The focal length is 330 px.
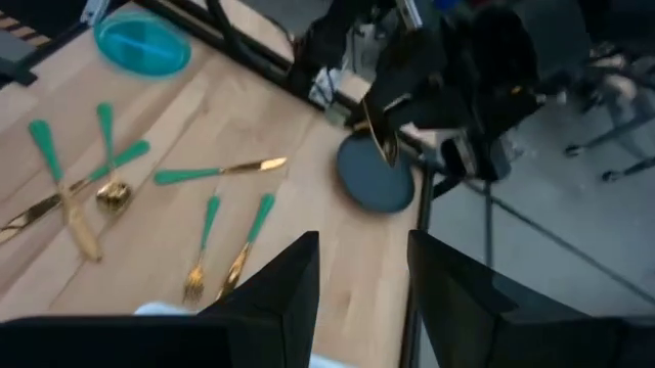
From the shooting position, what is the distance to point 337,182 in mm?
679

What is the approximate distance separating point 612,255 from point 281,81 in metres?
3.54

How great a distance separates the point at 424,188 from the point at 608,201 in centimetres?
371.1

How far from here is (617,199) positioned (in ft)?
11.41

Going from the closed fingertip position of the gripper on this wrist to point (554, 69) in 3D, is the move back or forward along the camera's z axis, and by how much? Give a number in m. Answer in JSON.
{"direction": "forward", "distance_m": 0.080}

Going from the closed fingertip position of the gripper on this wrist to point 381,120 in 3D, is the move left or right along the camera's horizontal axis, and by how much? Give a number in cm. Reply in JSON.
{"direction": "right", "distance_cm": 2.6}

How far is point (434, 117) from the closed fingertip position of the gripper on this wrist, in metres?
0.15

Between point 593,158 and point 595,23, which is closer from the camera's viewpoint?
point 595,23

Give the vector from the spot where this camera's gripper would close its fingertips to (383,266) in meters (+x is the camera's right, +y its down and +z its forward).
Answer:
(0.094, 0.136, 0.525)

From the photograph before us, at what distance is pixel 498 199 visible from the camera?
252.7cm

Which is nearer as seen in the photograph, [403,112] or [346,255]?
[403,112]

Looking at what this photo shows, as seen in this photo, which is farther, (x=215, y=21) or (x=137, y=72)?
(x=215, y=21)

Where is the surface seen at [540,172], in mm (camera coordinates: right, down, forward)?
(1961, -126, 3044)

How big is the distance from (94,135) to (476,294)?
0.59 m

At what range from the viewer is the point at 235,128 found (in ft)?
2.06

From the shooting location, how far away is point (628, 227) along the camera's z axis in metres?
3.31

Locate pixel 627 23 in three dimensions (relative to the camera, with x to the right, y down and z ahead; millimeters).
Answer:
(179, -98, 197)

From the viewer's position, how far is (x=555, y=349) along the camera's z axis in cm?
4.7

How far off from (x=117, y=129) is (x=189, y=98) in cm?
13.9

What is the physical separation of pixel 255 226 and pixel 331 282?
16.1 cm

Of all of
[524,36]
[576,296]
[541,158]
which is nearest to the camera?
[524,36]

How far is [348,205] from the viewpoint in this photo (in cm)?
66.4

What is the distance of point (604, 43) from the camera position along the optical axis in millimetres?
207

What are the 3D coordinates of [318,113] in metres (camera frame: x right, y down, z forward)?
(-0.023, -0.162, 0.747)

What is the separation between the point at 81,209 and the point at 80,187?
0.106 ft

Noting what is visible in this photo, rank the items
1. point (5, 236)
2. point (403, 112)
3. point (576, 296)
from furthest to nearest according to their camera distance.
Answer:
point (576, 296) → point (5, 236) → point (403, 112)

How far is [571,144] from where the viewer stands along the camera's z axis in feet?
11.75
